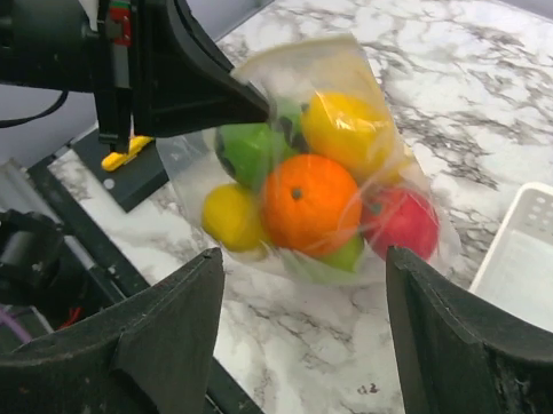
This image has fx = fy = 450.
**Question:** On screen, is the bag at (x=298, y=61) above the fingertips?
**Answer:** Yes.

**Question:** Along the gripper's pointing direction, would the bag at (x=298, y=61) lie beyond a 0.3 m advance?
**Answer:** No.

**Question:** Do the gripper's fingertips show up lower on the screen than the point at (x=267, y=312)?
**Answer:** No.

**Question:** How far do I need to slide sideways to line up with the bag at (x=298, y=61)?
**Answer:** 0.010 m left.

